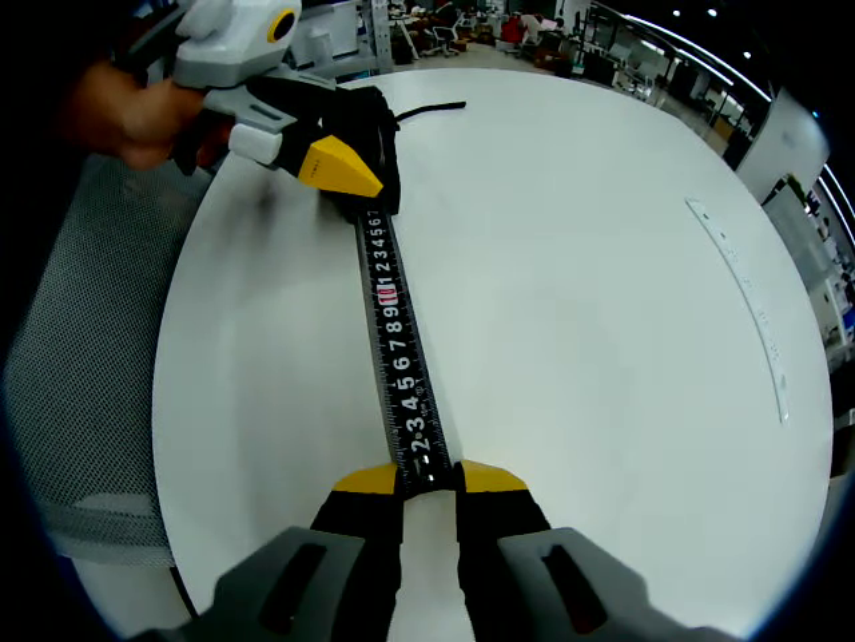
the short dark numbered blade, width

2.3 cm.

Depth reading at the short dark numbered blade?

11.7 cm.

